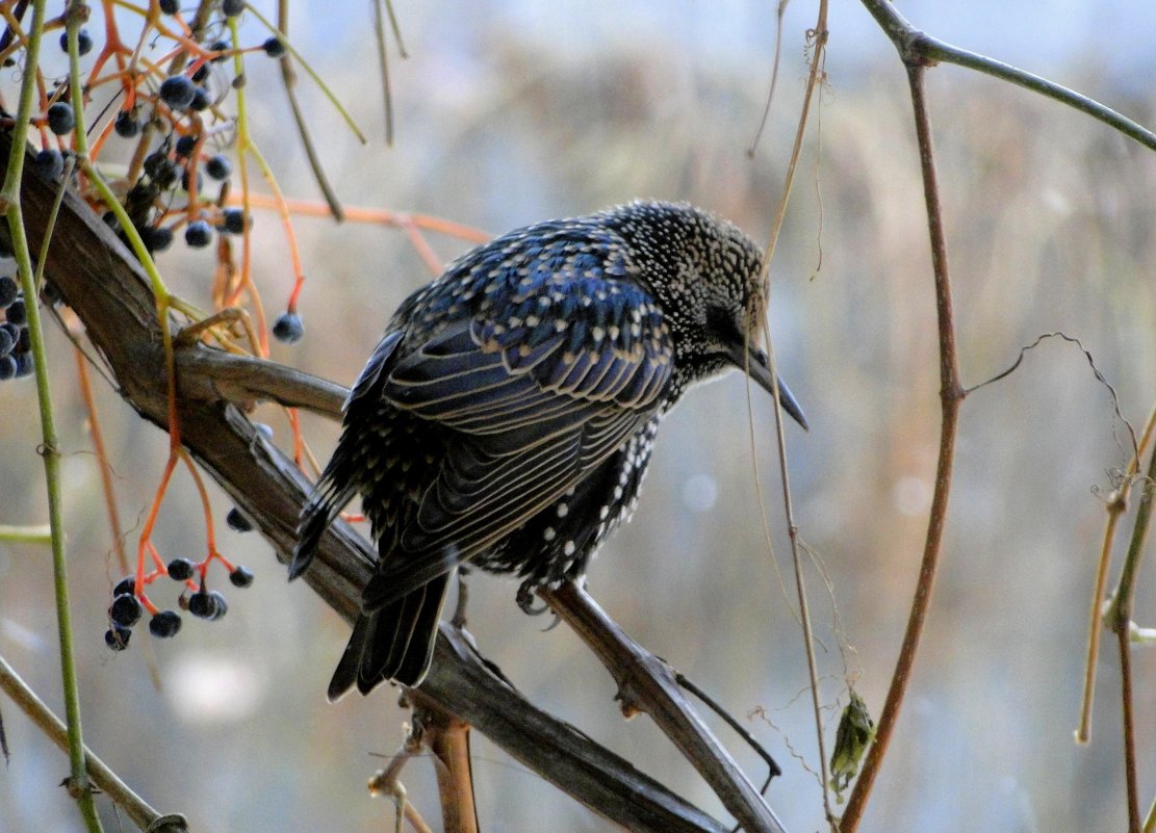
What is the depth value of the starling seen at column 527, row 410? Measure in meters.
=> 0.417 meters
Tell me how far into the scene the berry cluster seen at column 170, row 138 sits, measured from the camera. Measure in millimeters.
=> 391 millimeters
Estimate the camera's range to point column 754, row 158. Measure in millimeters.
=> 570 millimeters
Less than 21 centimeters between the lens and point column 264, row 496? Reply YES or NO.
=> NO
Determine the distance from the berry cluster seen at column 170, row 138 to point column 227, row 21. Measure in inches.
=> 1.2 inches
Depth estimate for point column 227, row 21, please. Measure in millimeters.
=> 400 millimeters
